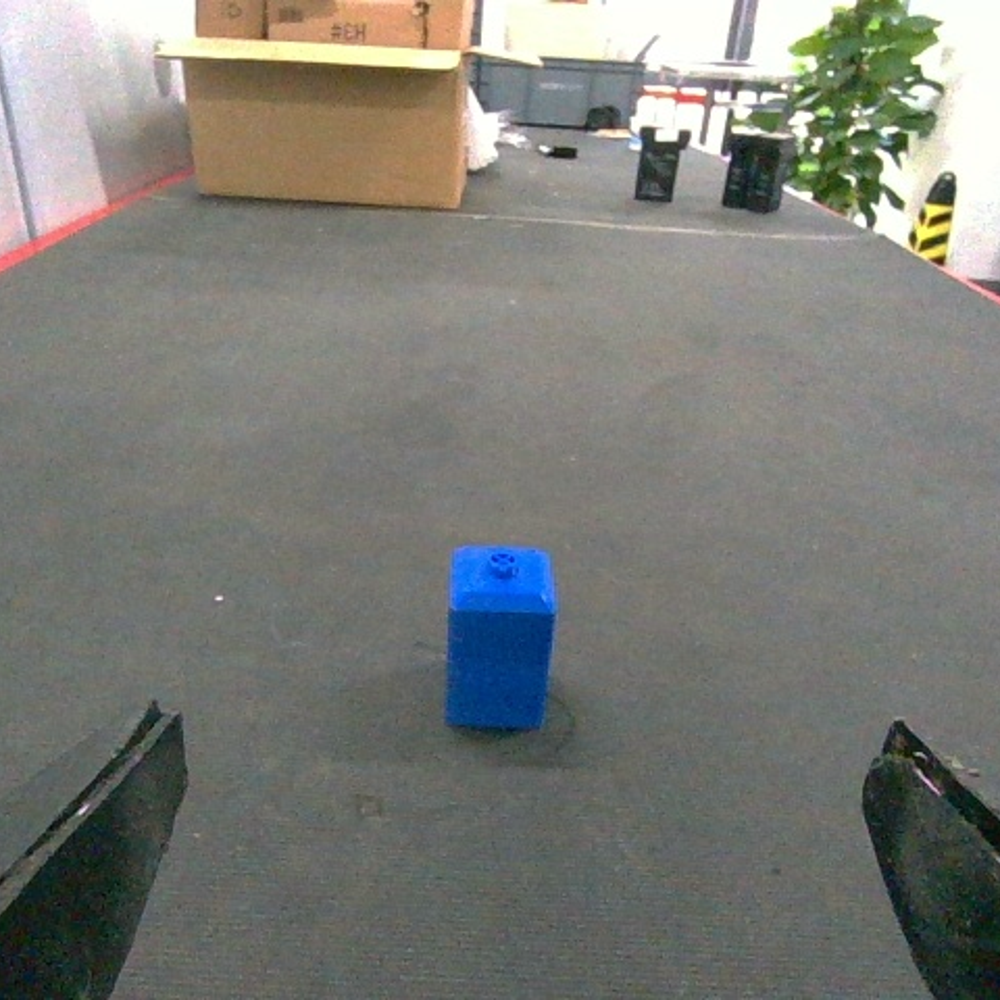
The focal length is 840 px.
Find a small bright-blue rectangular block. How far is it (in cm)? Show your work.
Position in the image: (498, 636)
Edges: (497, 727), (505, 546)
Size in pixels = √((505 - 497)² + (727 - 546)²) = 181 px
Actual size ≈ 8.3 cm
Depth = focal length · actual size / size in pixels = 840 · 8.3 / 181 = 38.5 cm
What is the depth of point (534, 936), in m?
0.299
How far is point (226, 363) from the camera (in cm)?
77.4
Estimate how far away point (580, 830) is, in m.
0.338
